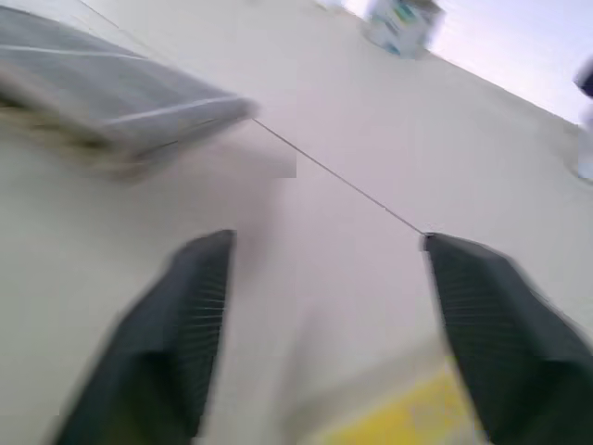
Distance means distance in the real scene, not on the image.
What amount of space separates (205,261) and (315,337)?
0.087 m

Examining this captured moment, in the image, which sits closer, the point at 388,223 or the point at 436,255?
the point at 436,255

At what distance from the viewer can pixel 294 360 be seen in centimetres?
13.9

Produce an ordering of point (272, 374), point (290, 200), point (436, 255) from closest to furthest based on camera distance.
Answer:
point (436, 255) → point (272, 374) → point (290, 200)

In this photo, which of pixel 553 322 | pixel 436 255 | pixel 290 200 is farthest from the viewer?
pixel 290 200

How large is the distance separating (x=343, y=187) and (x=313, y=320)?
11.9 centimetres

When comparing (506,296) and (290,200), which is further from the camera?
(290,200)

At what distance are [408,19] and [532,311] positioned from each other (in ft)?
1.829

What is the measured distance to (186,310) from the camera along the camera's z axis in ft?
0.214

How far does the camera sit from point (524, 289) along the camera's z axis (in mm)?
68

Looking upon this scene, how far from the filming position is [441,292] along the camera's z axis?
89mm

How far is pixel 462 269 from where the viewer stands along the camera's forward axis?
0.263 ft

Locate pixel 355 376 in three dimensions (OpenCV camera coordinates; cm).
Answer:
(2.5, 6.0, 14.1)

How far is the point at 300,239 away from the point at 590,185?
0.329 metres

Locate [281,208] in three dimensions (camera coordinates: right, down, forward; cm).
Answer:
(-0.6, -0.8, 21.3)

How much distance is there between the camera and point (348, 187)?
253 mm

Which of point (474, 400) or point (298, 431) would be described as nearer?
point (474, 400)

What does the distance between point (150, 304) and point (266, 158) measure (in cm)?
19.8

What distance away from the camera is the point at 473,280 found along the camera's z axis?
0.075 meters

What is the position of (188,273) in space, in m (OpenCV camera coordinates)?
(-0.020, 0.010, 0.072)

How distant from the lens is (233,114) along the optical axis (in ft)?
0.675

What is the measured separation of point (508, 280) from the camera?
0.069 m

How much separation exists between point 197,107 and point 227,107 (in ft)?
0.072
